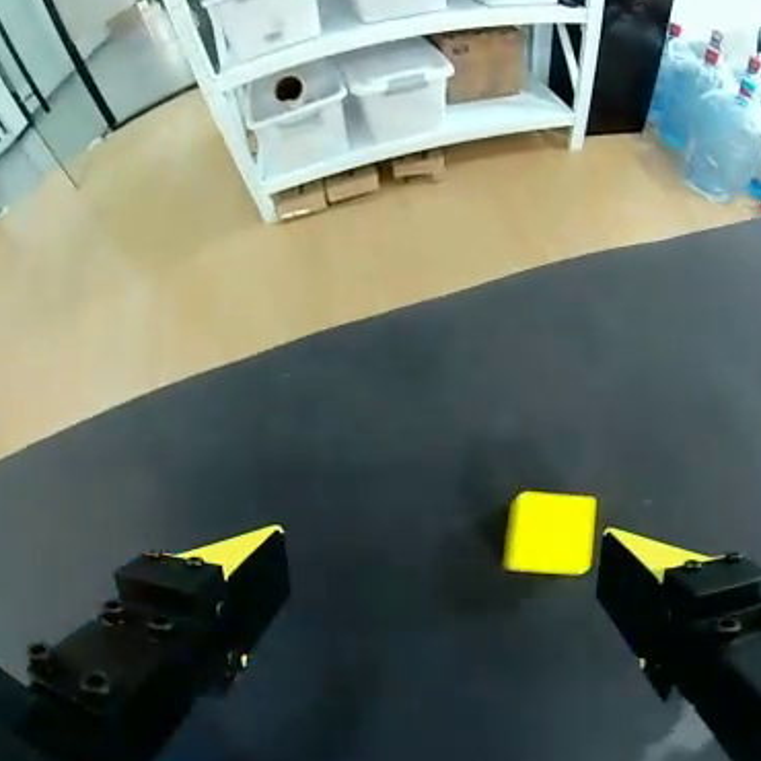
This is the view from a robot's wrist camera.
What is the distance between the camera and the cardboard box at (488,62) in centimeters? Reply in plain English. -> Looks like 114.0 centimetres.
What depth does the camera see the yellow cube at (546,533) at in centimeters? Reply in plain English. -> Maybe 15.3 centimetres.
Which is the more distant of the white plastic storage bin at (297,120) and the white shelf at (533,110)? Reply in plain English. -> The white shelf lies farther out.
